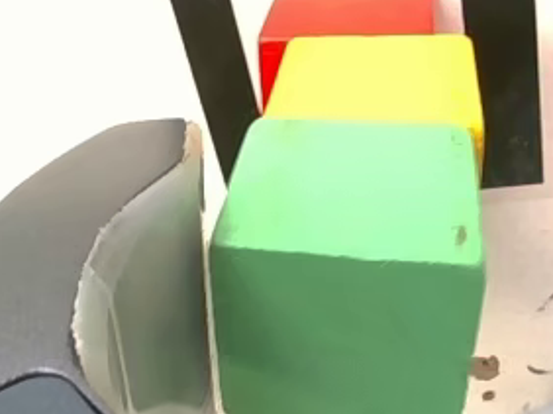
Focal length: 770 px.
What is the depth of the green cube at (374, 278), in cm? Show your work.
True size ≈ 3.7 cm
Edges: (211, 271), (483, 283)
Apparent size = sqrt((483 - 211)^2 + (283 - 271)^2) = 272 px
Distance = focal length * true size / apparent size = 770 * 3.7 / 272 = 10.5 cm
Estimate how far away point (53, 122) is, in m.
0.257
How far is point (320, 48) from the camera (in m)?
0.167
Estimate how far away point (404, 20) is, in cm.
18.1
